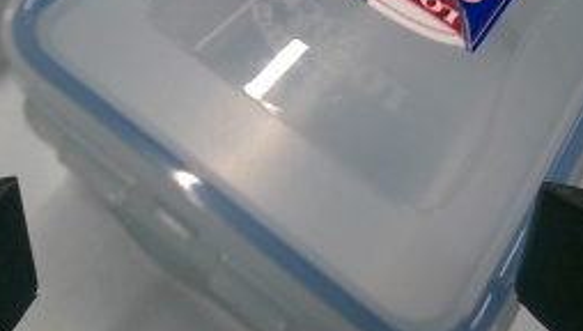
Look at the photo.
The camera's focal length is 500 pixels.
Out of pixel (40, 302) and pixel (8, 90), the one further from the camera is pixel (8, 90).
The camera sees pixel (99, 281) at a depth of 15 cm.
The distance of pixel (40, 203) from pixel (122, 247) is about 3 cm.
